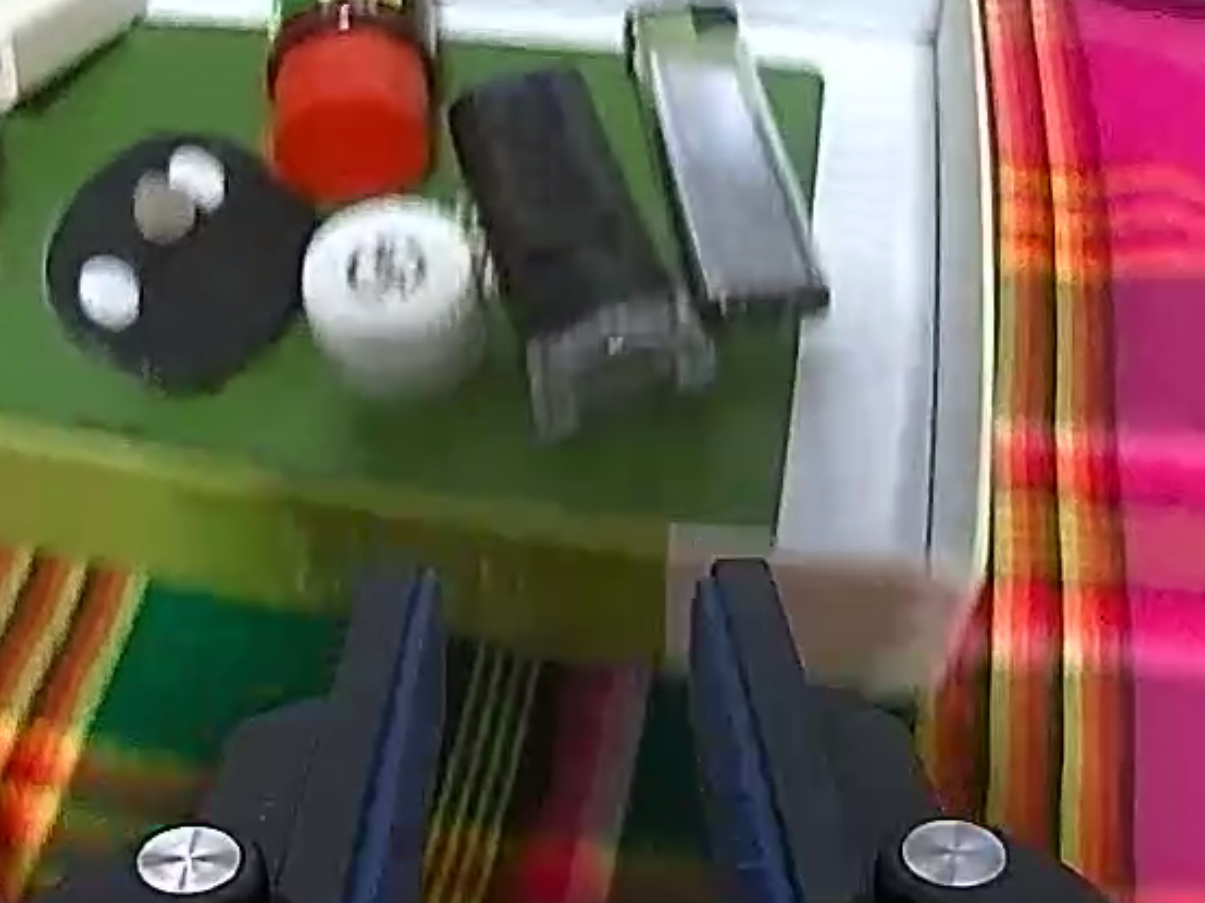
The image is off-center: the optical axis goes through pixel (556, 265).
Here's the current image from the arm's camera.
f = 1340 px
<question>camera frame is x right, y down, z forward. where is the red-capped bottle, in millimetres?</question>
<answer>(-34, -30, 220)</answer>
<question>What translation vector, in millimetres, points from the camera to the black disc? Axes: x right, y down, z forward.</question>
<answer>(-61, -1, 210)</answer>
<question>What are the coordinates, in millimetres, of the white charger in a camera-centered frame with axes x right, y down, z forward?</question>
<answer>(-105, -53, 250)</answer>
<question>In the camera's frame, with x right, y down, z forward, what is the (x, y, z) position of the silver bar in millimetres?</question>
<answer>(31, -17, 226)</answer>
